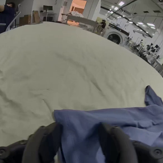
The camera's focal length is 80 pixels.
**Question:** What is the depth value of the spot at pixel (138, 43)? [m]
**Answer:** 6.04m.

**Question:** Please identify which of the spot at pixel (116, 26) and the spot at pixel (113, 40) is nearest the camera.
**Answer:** The spot at pixel (116, 26).

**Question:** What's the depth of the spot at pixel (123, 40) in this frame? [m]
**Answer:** 1.72m.

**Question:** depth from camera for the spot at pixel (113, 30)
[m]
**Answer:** 1.60m.

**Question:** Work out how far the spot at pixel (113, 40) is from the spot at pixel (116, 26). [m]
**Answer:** 0.39m.

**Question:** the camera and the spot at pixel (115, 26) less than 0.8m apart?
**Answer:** No.

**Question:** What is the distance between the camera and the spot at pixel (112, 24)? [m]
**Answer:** 1.52m.

